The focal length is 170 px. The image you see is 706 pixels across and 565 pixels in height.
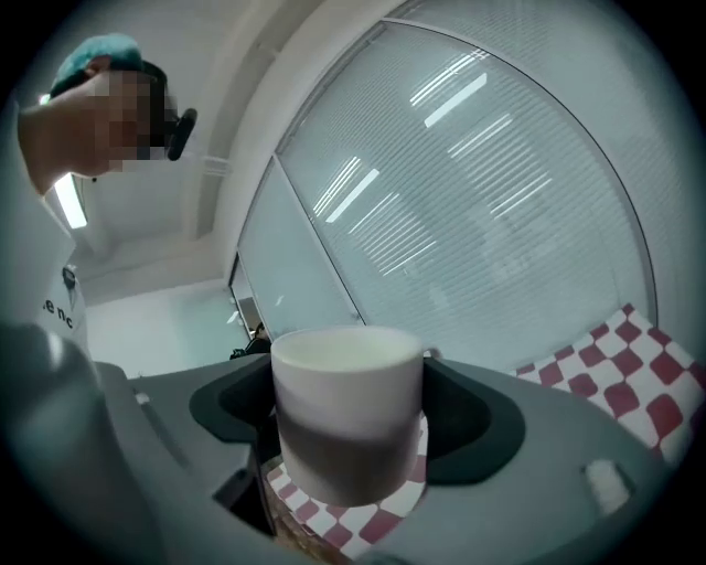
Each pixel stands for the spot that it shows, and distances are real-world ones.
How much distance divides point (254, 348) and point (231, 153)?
2.303m

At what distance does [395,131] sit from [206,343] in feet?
8.951

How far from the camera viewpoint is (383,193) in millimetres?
600

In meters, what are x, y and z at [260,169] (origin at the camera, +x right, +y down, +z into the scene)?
(-0.714, -0.879, 1.100)

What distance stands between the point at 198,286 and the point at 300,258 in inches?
85.40

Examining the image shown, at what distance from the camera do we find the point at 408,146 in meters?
0.497

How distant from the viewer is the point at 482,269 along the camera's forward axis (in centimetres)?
44.0

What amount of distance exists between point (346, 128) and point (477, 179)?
62.1cm

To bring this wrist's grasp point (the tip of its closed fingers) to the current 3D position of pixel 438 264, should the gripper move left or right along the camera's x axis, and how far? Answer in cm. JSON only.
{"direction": "right", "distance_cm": 30.7}

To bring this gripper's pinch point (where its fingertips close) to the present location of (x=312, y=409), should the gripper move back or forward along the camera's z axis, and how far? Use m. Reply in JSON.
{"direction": "back", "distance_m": 0.045}

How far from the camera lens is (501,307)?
415 millimetres

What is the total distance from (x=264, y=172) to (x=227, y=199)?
1101 mm

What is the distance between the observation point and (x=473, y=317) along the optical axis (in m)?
0.475

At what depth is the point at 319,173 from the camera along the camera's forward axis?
0.778 meters

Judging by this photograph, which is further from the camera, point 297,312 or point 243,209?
point 243,209

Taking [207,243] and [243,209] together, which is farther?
[207,243]

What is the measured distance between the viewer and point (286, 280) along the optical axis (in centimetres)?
109.7

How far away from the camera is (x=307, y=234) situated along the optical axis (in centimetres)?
87.9

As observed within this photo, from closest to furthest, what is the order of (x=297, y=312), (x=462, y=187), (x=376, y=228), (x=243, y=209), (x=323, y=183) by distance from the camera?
1. (x=462, y=187)
2. (x=376, y=228)
3. (x=323, y=183)
4. (x=297, y=312)
5. (x=243, y=209)

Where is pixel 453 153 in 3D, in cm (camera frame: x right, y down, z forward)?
(33.8, -40.9, 41.6)

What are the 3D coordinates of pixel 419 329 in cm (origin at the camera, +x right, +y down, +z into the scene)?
(26.9, 19.4, 60.3)

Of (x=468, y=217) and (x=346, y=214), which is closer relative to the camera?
(x=468, y=217)

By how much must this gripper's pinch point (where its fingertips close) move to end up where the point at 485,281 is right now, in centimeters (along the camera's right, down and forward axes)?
(43.2, -4.4, 33.2)

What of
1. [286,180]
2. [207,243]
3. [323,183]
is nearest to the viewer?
[323,183]

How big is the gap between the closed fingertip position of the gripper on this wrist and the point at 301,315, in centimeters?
101.4

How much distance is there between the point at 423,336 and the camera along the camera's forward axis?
0.598 metres

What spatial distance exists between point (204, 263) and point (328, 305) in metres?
2.573
